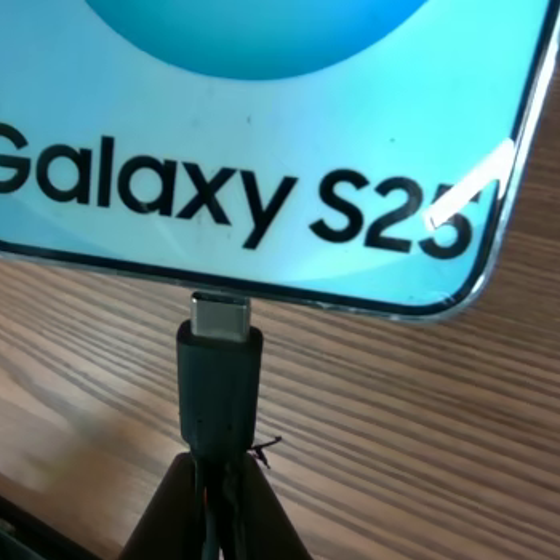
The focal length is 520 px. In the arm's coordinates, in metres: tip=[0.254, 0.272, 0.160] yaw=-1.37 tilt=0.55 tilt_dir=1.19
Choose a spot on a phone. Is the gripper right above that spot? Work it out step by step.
Phone: pixel (264, 149)
Where the gripper would land: (383, 317)
Error right in the picture ≈ 0.017 m, after correcting for the viewing angle (in raw pixels, the point is left of the landing spot)
Error up in the picture ≈ 0.055 m
Picture right, in the arm's axes = (cos(yaw), sin(yaw)) = (cos(-1.37), sin(-1.37)) = (0.199, -0.980)
Picture up, in the arm's axes = (-sin(yaw), cos(yaw)) = (0.980, 0.199)
Move = error right × picture right + error up × picture up = 0.017 × (0.199, -0.980) + 0.055 × (0.980, 0.199) = (0.057, -0.006) m
Target = tip + move = (0.254, 0.272) + (0.057, -0.006) = (0.311, 0.266) m
Length of the move = √(0.057² + (-0.006)²) = 0.057 m
Lined up (within 0.02 m)? 0.057 ≥ 0.02, so no
